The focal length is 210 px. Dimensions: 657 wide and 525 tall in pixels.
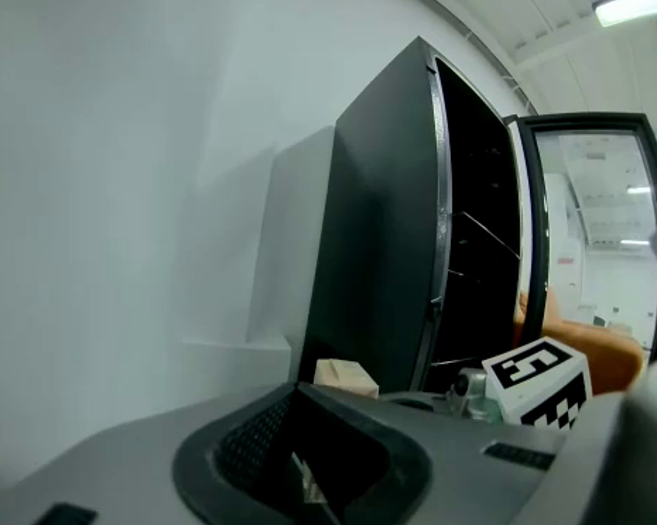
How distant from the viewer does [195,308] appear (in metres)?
0.374

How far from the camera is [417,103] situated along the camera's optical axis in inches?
12.46

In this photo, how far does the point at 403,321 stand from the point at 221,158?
18.62 inches

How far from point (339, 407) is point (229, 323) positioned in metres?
0.400

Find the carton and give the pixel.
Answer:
(346, 378)

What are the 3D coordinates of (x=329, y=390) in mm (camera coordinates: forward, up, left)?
(97, -64, -2)

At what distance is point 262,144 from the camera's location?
17.75 inches

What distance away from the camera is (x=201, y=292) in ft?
1.254

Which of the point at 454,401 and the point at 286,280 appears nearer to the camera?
the point at 454,401

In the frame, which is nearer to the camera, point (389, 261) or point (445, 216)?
point (445, 216)

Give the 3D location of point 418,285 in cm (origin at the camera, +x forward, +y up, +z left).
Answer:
(28.4, -3.0, -12.3)

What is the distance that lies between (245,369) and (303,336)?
197mm

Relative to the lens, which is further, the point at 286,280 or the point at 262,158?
the point at 286,280

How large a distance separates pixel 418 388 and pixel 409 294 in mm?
132

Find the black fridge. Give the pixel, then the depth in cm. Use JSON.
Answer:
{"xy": [400, 234], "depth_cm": 33.1}

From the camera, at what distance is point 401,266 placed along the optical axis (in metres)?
0.317

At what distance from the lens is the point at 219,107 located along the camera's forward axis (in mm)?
402

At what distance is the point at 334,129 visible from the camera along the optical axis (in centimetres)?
61.8

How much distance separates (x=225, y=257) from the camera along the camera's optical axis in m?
0.410
